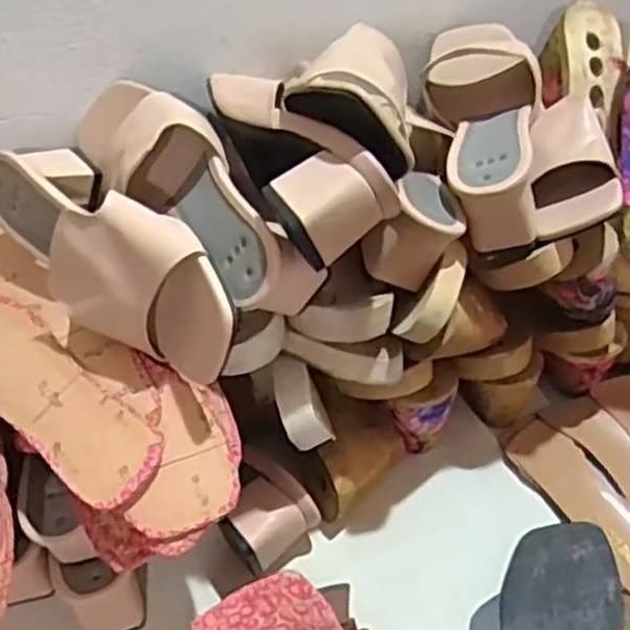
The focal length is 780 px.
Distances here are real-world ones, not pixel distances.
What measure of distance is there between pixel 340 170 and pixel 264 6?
225 millimetres

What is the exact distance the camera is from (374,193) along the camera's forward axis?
455 mm

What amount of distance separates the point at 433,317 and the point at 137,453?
0.208m

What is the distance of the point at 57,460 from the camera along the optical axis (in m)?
0.479

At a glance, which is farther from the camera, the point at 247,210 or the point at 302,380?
the point at 302,380

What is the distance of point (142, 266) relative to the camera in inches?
18.53

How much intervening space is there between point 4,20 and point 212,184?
18.9cm

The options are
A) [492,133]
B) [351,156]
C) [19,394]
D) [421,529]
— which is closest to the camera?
[351,156]

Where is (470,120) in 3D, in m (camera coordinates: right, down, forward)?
(0.123, -0.153, 0.615)

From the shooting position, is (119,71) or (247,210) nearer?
(247,210)

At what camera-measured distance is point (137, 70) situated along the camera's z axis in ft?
1.997

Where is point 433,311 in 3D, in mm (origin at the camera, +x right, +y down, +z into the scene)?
(79, -2, 518)

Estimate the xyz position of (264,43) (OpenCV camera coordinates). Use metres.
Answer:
(-0.041, -0.217, 0.626)

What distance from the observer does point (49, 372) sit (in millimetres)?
516

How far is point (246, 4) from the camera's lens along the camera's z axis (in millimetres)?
602

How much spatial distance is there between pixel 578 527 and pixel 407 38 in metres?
0.429

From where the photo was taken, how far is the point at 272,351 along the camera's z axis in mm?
530

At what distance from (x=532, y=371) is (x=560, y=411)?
0.300 ft

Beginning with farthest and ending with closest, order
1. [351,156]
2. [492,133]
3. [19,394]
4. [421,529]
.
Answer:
1. [421,529]
2. [492,133]
3. [19,394]
4. [351,156]

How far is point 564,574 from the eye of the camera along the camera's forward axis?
57.2 centimetres

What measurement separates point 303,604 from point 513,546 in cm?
30.5

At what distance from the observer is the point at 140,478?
1.528ft
